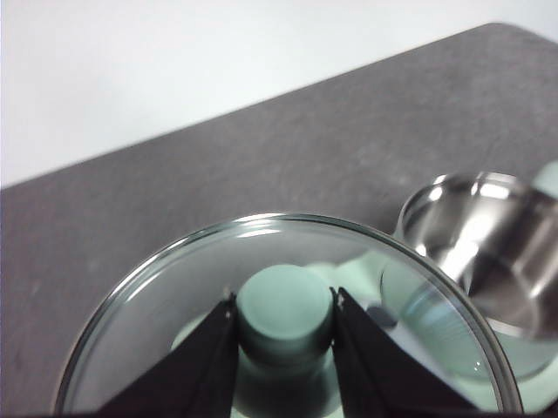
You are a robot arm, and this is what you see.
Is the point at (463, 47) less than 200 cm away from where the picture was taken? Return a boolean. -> True
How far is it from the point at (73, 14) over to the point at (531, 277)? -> Roughly 55.2 cm
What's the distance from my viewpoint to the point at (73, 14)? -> Roughly 45.8 cm
